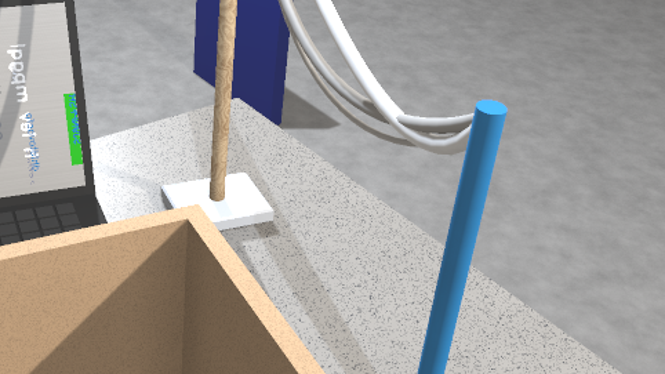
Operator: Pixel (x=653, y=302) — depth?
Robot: about 2.26 m
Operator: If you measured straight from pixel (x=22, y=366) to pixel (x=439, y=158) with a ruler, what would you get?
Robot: about 2.17 m
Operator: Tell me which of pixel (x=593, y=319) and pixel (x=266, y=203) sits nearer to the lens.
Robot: pixel (x=266, y=203)
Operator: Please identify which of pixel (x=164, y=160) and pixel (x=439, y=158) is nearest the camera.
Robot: pixel (x=164, y=160)
